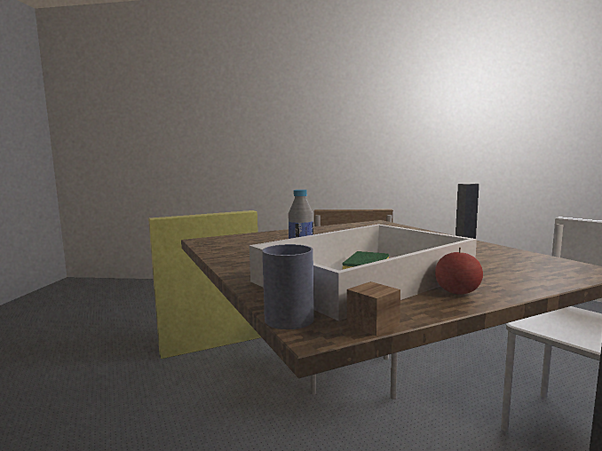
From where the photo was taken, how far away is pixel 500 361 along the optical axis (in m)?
2.25

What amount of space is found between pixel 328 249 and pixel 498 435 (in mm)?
1313

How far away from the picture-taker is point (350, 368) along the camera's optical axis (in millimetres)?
2187

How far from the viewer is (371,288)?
0.59 metres

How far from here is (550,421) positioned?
1741 mm

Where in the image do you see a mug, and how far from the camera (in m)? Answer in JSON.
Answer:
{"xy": [288, 286], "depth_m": 0.573}

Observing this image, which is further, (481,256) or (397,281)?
(481,256)

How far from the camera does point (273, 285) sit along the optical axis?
578mm

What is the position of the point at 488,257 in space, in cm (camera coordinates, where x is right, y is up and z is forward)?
(45.0, -7.9, 97.7)

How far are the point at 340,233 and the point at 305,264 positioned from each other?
1.221 feet

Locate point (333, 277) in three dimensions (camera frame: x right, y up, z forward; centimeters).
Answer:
(4.9, -8.0, 61.1)

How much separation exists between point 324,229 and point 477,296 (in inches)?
28.92

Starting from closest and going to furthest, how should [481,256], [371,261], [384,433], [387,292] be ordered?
[387,292]
[371,261]
[481,256]
[384,433]

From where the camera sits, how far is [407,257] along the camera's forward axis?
2.282ft

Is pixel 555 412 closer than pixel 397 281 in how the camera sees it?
No

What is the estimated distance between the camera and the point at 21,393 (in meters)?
1.98

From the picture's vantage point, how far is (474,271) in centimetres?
69.0

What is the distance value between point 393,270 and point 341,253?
278 mm

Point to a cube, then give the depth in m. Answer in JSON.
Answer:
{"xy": [373, 307], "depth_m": 0.557}
